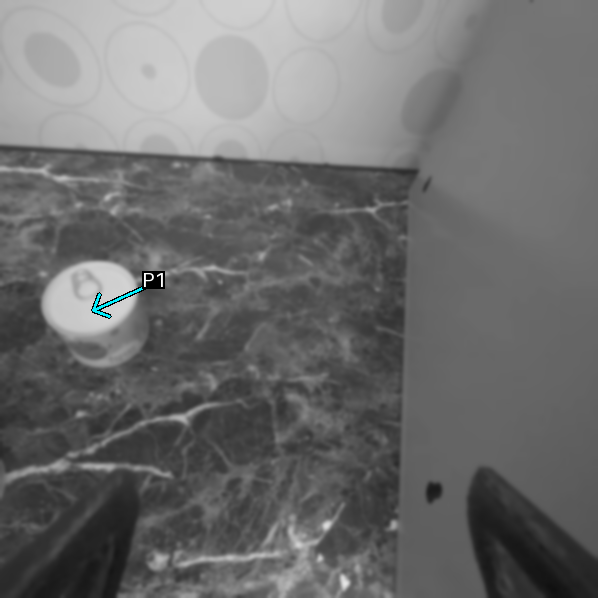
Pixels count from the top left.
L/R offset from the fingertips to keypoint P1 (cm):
18 left
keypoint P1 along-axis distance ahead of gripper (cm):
20
